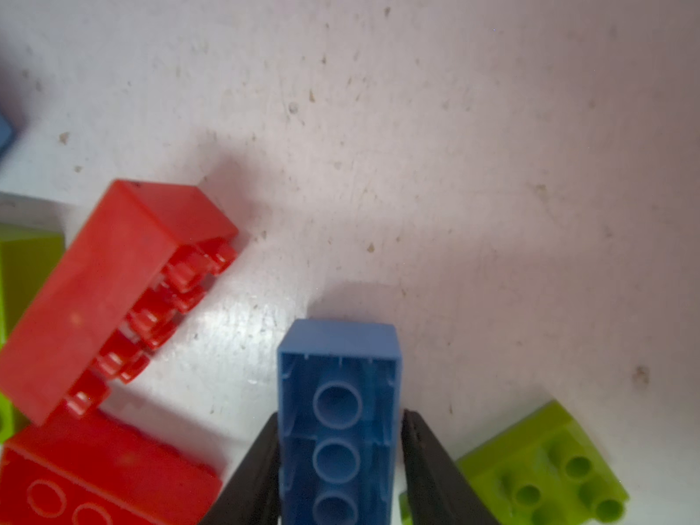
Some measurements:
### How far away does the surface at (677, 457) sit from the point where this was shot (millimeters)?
Approximately 98 mm.

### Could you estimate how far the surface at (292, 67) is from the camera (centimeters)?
Approximately 8.4 cm.

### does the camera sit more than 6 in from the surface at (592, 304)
No.

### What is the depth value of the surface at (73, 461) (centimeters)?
Approximately 8.9 cm.

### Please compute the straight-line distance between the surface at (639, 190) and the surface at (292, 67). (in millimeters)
Approximately 104 mm.

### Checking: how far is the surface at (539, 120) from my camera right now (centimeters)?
Approximately 8.3 cm.

